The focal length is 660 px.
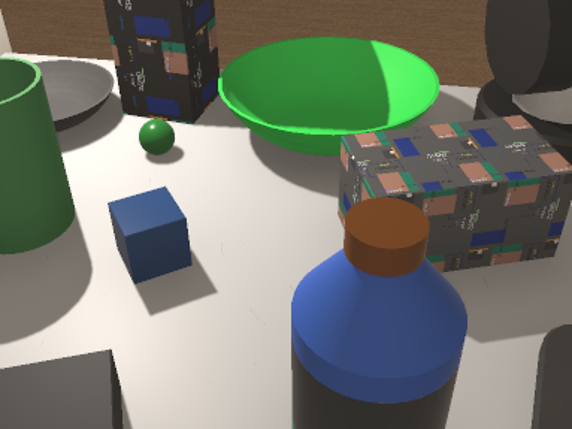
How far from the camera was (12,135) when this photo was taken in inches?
15.81

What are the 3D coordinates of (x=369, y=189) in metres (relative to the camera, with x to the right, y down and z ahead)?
(0.049, -0.015, 0.390)

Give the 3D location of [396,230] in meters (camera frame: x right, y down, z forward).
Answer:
(0.039, 0.006, 0.234)

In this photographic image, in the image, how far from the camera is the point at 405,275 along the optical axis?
239 millimetres

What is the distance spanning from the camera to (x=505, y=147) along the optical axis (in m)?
0.424

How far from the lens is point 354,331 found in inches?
9.44

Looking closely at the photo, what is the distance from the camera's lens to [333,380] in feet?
0.811

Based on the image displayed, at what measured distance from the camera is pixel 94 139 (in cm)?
56.9

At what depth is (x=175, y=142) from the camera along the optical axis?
1.848ft

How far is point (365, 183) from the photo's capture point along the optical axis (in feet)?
1.303

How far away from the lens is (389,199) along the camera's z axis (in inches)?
9.81

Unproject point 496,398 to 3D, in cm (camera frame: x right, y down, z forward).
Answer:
(11.0, 9.7, 35.2)
